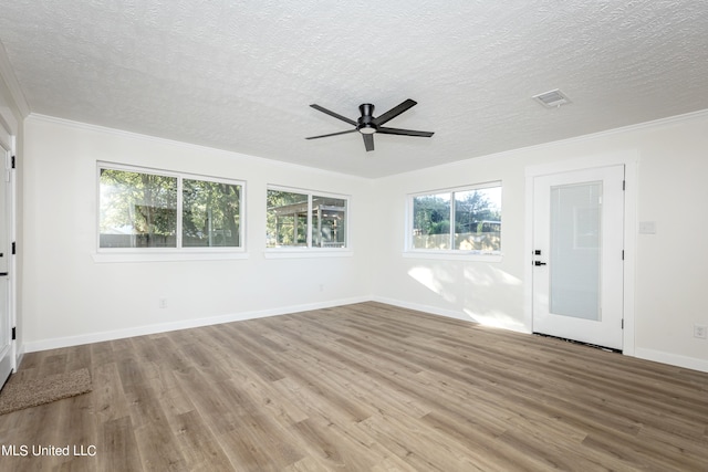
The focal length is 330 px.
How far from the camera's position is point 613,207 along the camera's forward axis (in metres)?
3.79

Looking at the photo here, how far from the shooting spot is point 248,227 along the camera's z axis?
16.6ft

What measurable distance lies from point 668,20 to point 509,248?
309 centimetres

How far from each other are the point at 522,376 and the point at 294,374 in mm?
2052

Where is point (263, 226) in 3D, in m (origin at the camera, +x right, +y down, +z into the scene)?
(-1.40, -0.16, 5.19)

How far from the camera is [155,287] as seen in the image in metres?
4.24

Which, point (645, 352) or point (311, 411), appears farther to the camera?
point (645, 352)

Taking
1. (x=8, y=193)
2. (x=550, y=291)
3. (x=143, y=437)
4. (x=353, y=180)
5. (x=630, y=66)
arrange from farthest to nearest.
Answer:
(x=353, y=180) > (x=550, y=291) > (x=8, y=193) > (x=630, y=66) > (x=143, y=437)

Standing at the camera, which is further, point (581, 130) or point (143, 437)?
point (581, 130)

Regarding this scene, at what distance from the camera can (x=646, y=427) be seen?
86.4 inches

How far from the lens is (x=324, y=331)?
14.5 ft

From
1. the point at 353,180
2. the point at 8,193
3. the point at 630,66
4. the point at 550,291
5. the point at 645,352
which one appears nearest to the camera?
the point at 630,66

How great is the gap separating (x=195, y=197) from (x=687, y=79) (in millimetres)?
5276

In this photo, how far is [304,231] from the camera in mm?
5875

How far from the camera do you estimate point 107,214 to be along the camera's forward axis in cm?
401

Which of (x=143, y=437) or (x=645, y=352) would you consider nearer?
(x=143, y=437)

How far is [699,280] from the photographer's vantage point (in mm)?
3260

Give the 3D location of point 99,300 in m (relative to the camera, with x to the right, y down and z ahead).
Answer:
(-2.95, 0.74, 3.86)

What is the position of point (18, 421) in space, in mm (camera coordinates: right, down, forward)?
(-2205, 1220, 2189)

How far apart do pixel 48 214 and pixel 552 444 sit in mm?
4976

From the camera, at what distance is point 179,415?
2291mm

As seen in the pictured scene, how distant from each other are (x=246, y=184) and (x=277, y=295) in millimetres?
1816

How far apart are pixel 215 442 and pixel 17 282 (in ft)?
9.21
